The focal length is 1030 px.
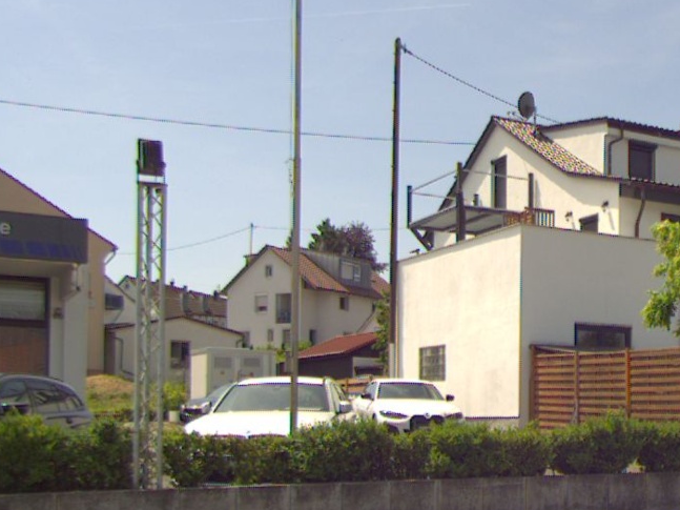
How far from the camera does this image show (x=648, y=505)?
11.0 metres

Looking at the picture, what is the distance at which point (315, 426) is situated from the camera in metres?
10.4

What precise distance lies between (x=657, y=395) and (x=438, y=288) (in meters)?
9.30

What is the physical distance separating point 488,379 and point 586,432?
511 inches

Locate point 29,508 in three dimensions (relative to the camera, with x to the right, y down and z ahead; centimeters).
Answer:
(-260, 210, 936)

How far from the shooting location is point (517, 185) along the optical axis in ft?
107

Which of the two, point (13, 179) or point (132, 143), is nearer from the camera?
point (132, 143)

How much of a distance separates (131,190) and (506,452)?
4.40 m

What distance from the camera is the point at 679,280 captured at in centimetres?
1247

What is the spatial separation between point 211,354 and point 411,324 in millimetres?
26720

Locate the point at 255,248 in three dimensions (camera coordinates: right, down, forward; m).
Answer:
(-6.10, -0.36, 83.15)

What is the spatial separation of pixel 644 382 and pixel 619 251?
6157 mm

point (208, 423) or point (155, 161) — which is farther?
point (208, 423)

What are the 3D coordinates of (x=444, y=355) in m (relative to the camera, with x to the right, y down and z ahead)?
(2.66, 2.44, 26.49)

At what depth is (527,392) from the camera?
23.0 meters

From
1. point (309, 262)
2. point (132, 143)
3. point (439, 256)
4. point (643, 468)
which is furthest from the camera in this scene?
point (309, 262)

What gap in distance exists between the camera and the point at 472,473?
1052 centimetres

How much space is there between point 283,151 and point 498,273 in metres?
13.6

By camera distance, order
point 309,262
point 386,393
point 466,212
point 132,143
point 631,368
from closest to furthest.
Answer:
1. point 132,143
2. point 631,368
3. point 386,393
4. point 466,212
5. point 309,262

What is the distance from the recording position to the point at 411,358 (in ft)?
93.1

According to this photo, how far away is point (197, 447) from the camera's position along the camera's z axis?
33.2ft

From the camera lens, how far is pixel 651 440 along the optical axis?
37.3ft

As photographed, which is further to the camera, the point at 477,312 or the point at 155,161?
the point at 477,312
